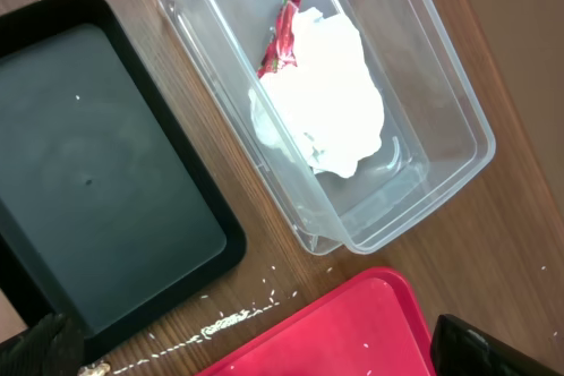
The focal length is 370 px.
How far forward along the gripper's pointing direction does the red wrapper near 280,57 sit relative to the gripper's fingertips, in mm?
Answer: 317 millimeters
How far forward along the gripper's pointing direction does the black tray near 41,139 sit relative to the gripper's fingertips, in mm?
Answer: 242 millimeters
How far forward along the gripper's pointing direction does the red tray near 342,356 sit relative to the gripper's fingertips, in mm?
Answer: 219 millimeters
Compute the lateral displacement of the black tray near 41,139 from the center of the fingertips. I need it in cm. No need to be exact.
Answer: Left 19 centimeters
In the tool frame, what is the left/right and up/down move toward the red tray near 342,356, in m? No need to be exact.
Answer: Right 0.10 meters, down 0.26 meters
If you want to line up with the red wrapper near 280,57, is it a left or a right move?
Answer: Right
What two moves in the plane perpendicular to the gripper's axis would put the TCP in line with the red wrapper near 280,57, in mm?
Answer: Right 24 millimeters, up 43 millimeters
